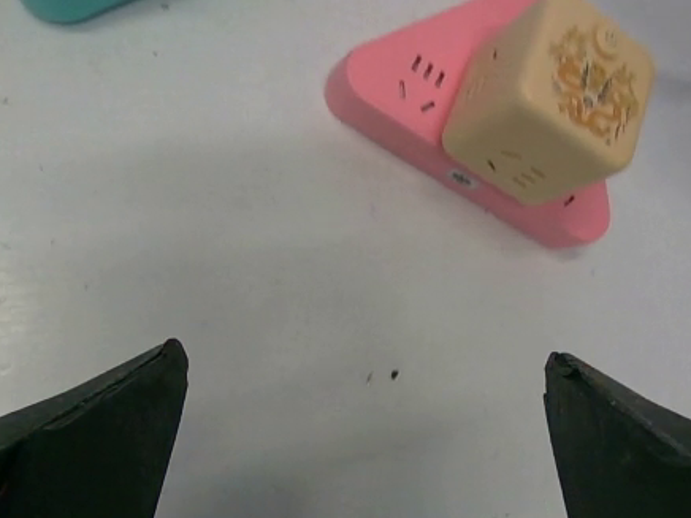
the depth at the surface at (389, 198)? Give it in cm. Use a full sentence.
Answer:
Seen from the camera, the surface at (389, 198) lies at a depth of 29.0 centimeters.
the depth at the surface at (679, 46)? Give it in cm. Use a full sentence.
Answer:
Seen from the camera, the surface at (679, 46) lies at a depth of 40.5 centimeters.
the depth at the surface at (186, 26)? Give it in cm. Use a full sentence.
Answer:
Seen from the camera, the surface at (186, 26) lies at a depth of 27.3 centimeters.
the depth at the surface at (175, 480)? Give it in cm. Use a full sentence.
Answer:
Seen from the camera, the surface at (175, 480) lies at a depth of 22.8 centimeters.
